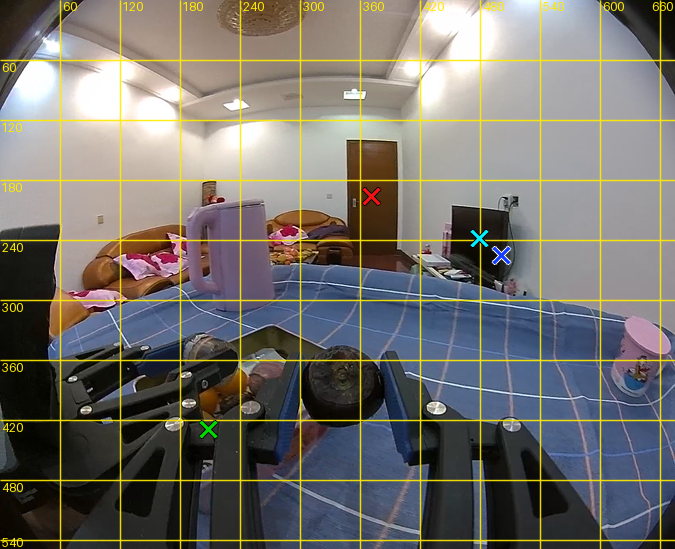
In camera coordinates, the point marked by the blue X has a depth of 136 cm.
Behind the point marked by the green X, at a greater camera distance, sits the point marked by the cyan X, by 155 cm.
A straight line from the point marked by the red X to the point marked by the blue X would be 320 cm long.
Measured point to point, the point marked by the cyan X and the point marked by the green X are 190 cm apart.
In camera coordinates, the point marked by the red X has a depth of 420 cm.
